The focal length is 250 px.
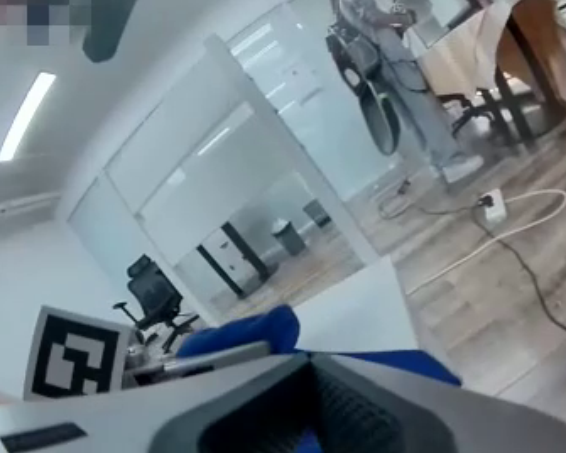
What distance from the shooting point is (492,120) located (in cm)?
167.0

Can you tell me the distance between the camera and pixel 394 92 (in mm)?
1286

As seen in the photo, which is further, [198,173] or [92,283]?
[92,283]

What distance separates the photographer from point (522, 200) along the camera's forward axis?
0.760 m

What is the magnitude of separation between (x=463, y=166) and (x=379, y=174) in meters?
1.583

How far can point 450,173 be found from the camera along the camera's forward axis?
4.387 feet

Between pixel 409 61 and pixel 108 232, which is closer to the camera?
pixel 409 61

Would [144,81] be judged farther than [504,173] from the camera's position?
Yes

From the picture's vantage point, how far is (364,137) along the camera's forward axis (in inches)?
108.65

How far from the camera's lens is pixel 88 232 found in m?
3.491

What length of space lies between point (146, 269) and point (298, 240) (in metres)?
1.822

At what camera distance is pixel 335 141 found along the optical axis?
281.3 centimetres

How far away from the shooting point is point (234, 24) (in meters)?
2.613

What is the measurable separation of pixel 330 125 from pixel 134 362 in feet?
9.758

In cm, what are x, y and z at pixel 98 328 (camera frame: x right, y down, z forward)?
(-12.3, 6.6, 14.6)

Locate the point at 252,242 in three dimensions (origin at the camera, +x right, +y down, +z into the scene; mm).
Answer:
(-385, 202, 3216)

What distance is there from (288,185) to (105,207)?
2.643 meters
